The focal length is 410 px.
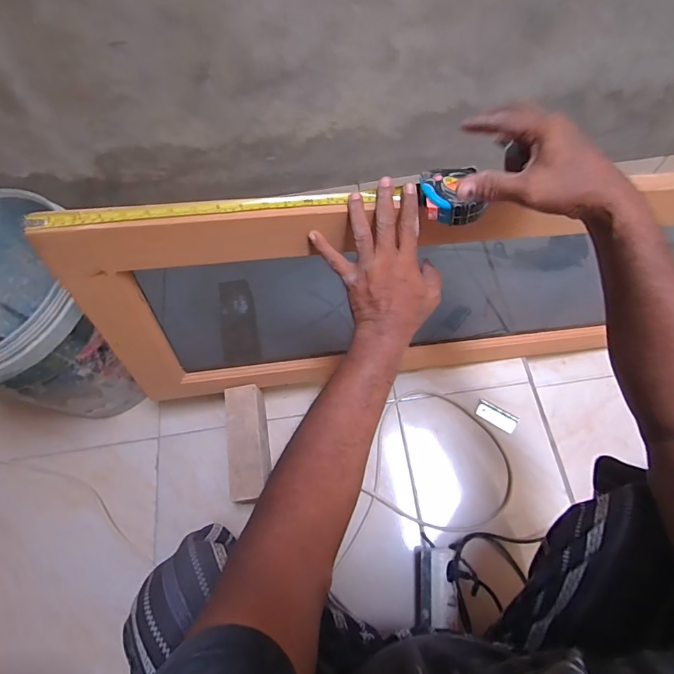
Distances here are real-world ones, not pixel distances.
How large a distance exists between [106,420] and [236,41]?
76.8cm

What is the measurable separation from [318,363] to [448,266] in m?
0.548

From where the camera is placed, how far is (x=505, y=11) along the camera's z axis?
673mm

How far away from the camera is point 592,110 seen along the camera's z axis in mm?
890

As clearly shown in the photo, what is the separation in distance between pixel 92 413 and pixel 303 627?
0.700m

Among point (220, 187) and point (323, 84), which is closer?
point (323, 84)

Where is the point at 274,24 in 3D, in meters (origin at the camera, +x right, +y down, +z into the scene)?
(-0.097, -0.486, 0.637)

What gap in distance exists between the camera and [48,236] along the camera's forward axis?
43.7cm

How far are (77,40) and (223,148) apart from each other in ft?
0.886

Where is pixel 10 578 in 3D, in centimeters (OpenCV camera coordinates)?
(-60.9, 45.2, 76.5)

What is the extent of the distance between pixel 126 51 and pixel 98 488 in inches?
30.88

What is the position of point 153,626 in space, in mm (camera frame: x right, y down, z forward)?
(-171, 269, 381)

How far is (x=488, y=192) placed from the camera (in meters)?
0.389

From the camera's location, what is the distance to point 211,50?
0.657 meters

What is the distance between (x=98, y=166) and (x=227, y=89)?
1.051 feet

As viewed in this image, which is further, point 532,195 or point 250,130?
point 250,130

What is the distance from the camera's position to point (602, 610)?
0.378 m

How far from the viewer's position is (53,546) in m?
0.792

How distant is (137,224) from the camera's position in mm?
460

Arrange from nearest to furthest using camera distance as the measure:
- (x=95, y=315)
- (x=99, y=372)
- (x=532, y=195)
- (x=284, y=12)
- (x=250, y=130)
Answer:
1. (x=532, y=195)
2. (x=95, y=315)
3. (x=284, y=12)
4. (x=99, y=372)
5. (x=250, y=130)

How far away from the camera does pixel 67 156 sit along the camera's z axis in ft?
2.590

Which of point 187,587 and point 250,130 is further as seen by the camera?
point 250,130

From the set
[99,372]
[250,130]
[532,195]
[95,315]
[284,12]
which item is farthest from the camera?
[250,130]
